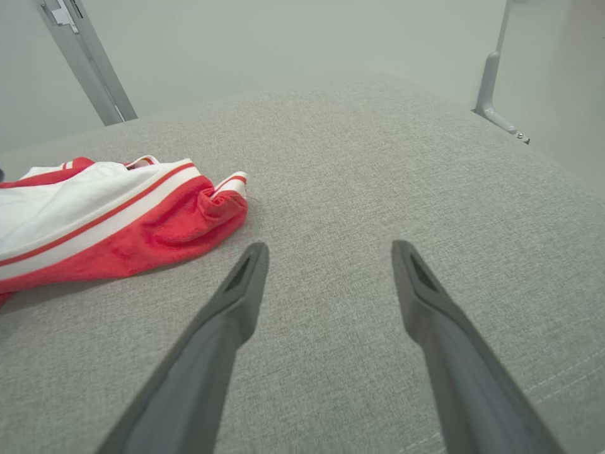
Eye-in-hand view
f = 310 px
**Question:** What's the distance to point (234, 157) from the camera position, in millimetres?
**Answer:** 292 mm, roughly.

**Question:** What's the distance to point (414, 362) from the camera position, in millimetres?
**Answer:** 157 mm, roughly.

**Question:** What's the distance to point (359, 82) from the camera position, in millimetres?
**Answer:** 416 mm, roughly.

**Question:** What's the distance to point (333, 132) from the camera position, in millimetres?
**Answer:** 312 mm, roughly.

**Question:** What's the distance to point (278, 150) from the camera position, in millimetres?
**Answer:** 294 mm, roughly.

